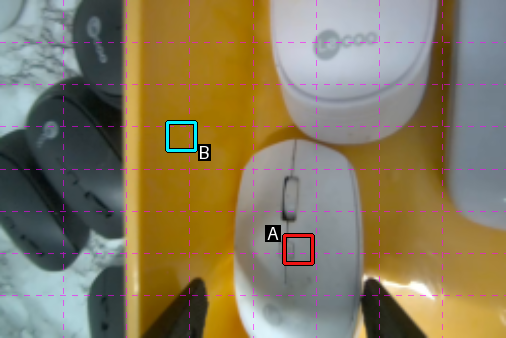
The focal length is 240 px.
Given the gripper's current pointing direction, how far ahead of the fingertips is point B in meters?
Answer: 0.015 m
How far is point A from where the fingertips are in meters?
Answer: 0.021 m
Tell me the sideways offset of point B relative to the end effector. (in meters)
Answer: left 0.037 m
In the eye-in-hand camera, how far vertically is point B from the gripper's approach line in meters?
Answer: up 0.058 m
